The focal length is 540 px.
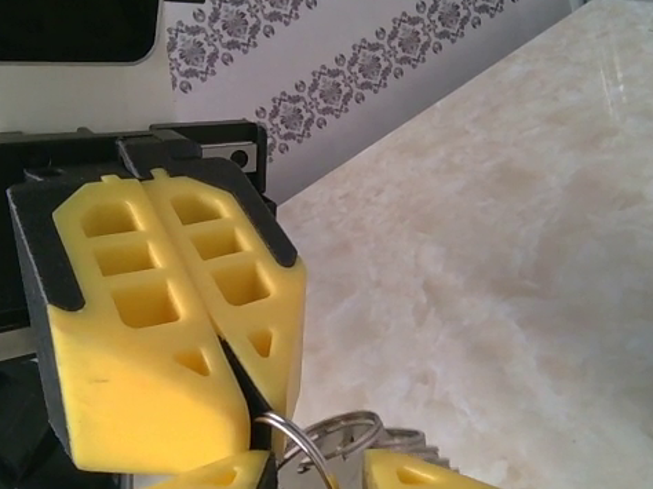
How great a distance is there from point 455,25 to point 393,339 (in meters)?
0.47

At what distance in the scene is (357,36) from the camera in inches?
27.00

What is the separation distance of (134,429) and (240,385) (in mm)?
20

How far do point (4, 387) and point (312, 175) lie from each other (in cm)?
46.3

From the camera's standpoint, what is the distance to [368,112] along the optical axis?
0.73 m

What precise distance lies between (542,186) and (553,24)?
383mm

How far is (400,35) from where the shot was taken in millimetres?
700

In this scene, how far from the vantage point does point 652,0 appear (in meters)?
0.66

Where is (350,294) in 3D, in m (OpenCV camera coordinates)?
(0.022, 0.046, 0.502)

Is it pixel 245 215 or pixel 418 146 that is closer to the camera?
pixel 245 215

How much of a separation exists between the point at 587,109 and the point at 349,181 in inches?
10.39

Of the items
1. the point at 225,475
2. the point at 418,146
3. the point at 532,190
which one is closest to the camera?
the point at 225,475

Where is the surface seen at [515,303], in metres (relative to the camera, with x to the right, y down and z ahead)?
(0.140, 0.044, 0.402)

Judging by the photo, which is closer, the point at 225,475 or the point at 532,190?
the point at 225,475

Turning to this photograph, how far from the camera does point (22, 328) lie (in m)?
0.15

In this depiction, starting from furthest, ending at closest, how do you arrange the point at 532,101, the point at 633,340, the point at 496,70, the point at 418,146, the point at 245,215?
the point at 496,70 → the point at 418,146 → the point at 532,101 → the point at 633,340 → the point at 245,215

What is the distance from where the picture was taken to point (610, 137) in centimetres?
48.9

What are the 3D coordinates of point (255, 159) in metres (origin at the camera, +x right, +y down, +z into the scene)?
(-0.022, -0.027, 0.172)

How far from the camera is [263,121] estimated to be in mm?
699

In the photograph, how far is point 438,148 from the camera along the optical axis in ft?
2.02

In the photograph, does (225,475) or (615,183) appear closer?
(225,475)

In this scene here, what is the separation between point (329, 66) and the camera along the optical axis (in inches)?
27.24

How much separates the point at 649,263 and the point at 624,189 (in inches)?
3.39
